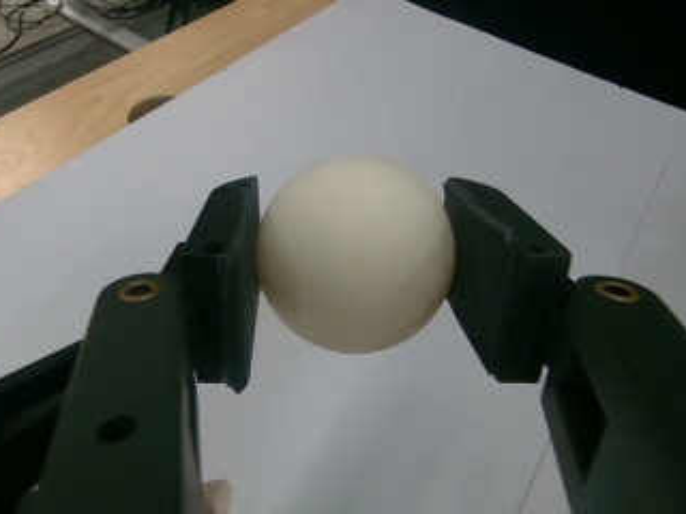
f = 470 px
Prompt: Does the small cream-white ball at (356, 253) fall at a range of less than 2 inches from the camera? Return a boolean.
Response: False

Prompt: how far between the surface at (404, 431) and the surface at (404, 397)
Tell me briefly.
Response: Best guess: 0.6 inches.

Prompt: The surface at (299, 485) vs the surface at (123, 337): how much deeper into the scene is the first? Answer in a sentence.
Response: Depth difference is 4.6 inches.

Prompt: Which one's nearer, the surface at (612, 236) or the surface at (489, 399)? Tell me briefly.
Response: The surface at (489, 399), I think.

